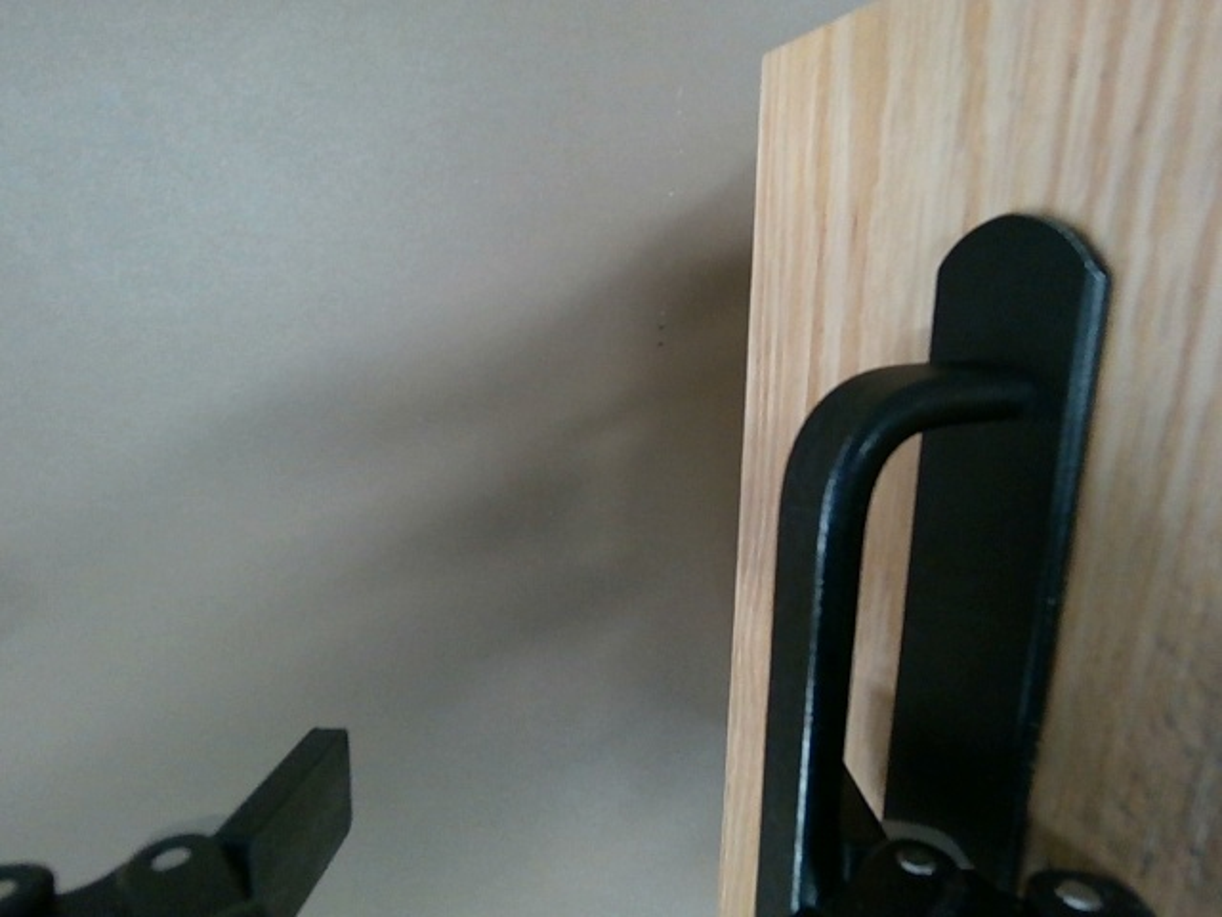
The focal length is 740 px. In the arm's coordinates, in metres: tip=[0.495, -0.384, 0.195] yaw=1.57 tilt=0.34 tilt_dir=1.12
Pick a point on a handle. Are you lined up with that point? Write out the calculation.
Handle: pixel (839, 631)
Spot straight below the gripper: (462, 467)
Offset right in the picture ≈ 0.026 m
Offset up in the picture ≈ 0.047 m (as if seen from straight overhead; perspective puts the point's pixel below the landing spot)
Picture right, in the arm's axes = (cos(yaw), sin(yaw)) = (cos(1.57), sin(1.57)) = (0.001, 1.000)
Picture up, in the arm's axes = (-sin(yaw), cos(yaw)) = (-1.000, 0.001)
Move = offset right * picture right + offset up * picture up = 0.026 * (0.001, 1.000) + 0.047 * (-1.000, 0.001) = (-0.047, 0.026) m
Target = tip + move = (0.495, -0.384) + (-0.047, 0.026) = (0.448, -0.358) m
Distance to move = sqrt((-0.047)^2 + 0.026^2) = 0.054 m
Lined up (within 0.02 m)? 0.054 >= 0.02, so no
